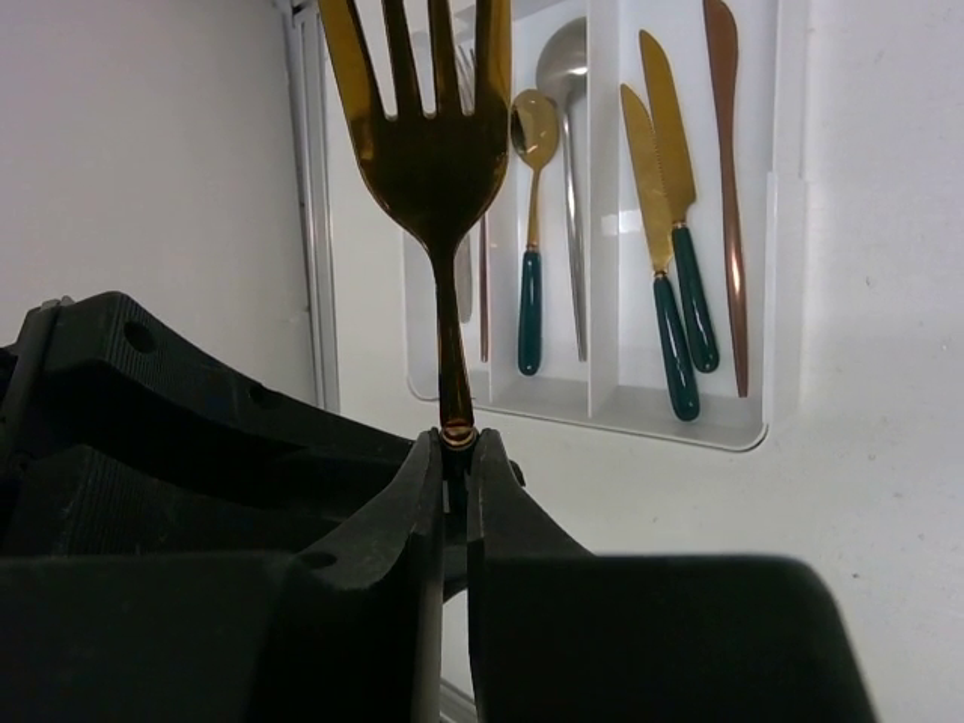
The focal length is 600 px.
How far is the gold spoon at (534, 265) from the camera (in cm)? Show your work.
Actual size: about 18.4 cm
Endpoints: (534, 89), (534, 374)
Apparent size = 374 - 89 = 285 px
Distance = focal length * actual size / apparent size = 600 * 18.4 / 285 = 38.7 cm
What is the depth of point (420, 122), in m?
0.11
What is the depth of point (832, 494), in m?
0.30
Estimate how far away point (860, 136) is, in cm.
27.4
